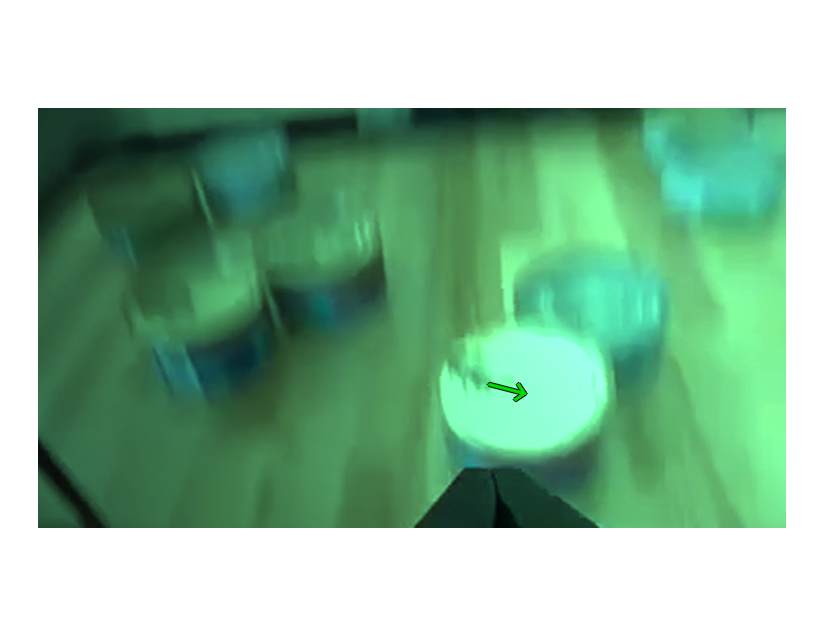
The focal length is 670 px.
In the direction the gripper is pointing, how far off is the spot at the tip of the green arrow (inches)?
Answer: 7.6
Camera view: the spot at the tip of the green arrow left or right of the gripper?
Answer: right
